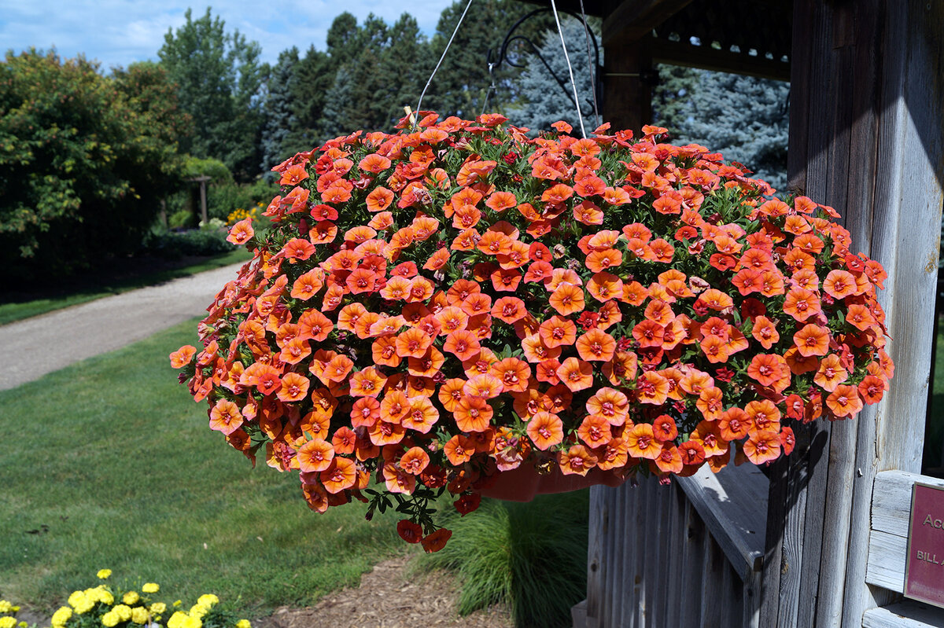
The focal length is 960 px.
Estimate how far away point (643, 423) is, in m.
0.955
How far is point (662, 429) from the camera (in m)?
0.945
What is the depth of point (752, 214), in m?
1.029
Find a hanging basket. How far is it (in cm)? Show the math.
Pixel: (528, 316)
Endpoints: (171, 355), (873, 299)
Size in pixels = sqrt((873 - 171)^2 + (355 - 299)^2) = 704 px
True size ≈ 72.0 cm
Distance from the camera = focal length * true size / size in pixels = 960 * 72.0 / 704 = 98.2 cm
